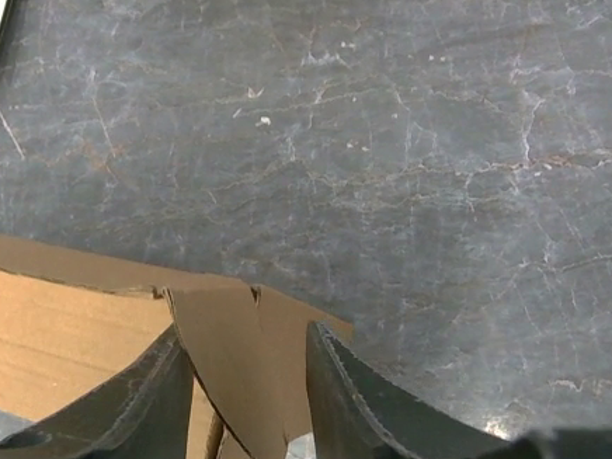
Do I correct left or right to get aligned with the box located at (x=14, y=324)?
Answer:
left
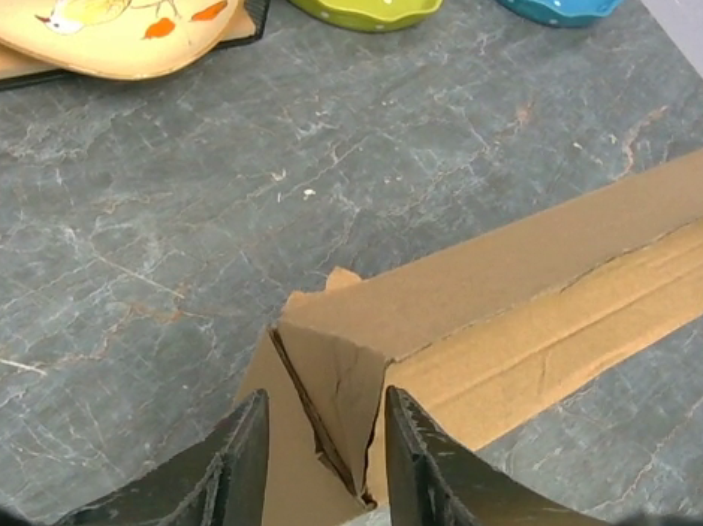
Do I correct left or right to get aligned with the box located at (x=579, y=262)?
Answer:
right
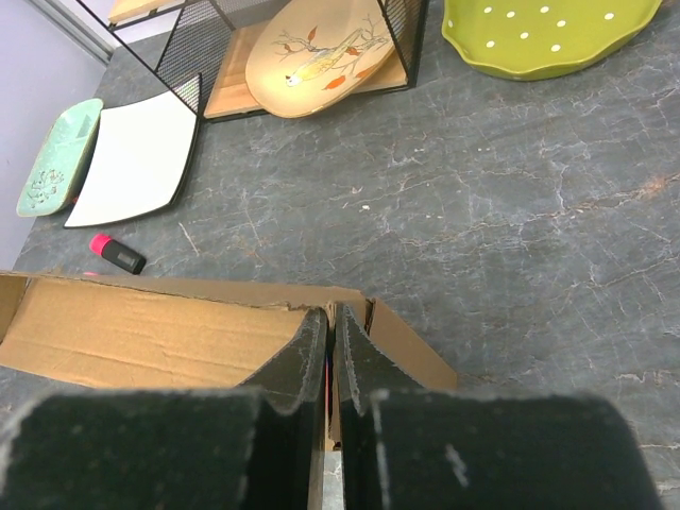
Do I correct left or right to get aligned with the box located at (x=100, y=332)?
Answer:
left
